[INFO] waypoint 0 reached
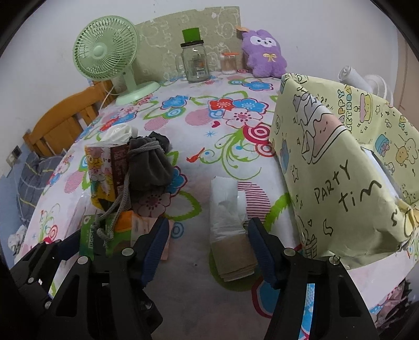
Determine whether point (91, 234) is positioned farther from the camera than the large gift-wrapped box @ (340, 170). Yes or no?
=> Yes
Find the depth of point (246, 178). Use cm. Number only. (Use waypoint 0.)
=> 17.3
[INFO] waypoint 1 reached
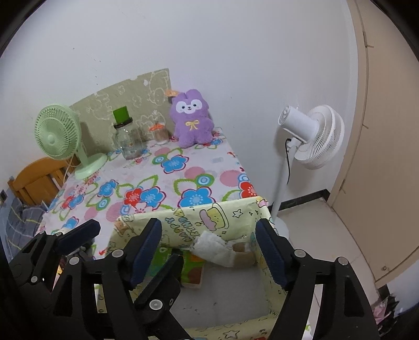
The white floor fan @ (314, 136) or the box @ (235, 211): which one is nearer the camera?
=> box
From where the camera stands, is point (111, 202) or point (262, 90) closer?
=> point (111, 202)
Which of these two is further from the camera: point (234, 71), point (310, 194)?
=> point (310, 194)
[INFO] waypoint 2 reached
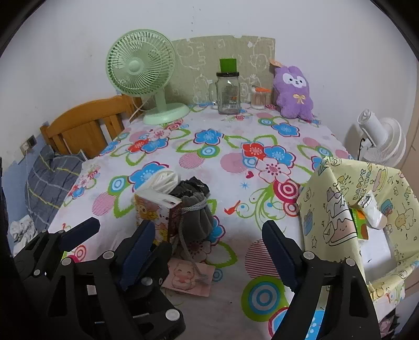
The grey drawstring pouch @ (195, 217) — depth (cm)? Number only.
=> 17.3
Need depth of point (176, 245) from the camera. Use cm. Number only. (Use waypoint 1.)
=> 22.7
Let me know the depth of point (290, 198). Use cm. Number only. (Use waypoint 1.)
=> 108.1
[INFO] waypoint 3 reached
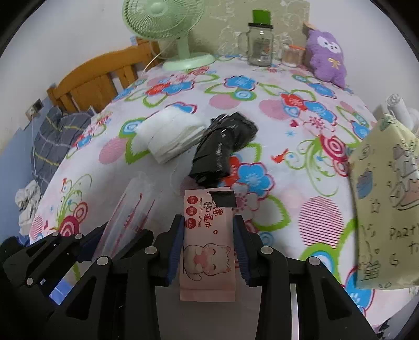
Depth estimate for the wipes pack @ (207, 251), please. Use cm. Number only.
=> 10.8
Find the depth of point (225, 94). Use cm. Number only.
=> 27.1
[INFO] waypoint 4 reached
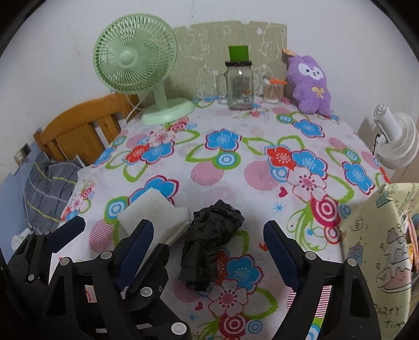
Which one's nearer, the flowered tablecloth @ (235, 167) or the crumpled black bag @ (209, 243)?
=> crumpled black bag
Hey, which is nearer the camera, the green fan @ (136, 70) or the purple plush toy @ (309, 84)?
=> green fan
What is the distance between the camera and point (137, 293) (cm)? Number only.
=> 6.6
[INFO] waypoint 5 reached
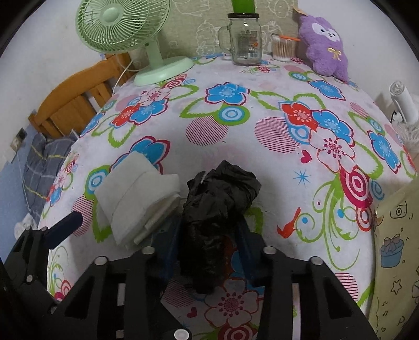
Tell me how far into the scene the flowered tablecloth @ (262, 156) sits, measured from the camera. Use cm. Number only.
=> 16.1
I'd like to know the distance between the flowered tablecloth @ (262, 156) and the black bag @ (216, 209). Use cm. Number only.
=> 9.1
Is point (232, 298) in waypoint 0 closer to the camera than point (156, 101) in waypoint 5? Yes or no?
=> Yes
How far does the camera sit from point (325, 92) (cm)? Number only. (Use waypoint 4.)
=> 33.5
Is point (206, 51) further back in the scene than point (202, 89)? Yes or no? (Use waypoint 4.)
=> No
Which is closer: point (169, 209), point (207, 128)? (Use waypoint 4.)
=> point (169, 209)
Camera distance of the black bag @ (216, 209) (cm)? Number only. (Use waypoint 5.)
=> 9.8
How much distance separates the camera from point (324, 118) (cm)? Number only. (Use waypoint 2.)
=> 56.3
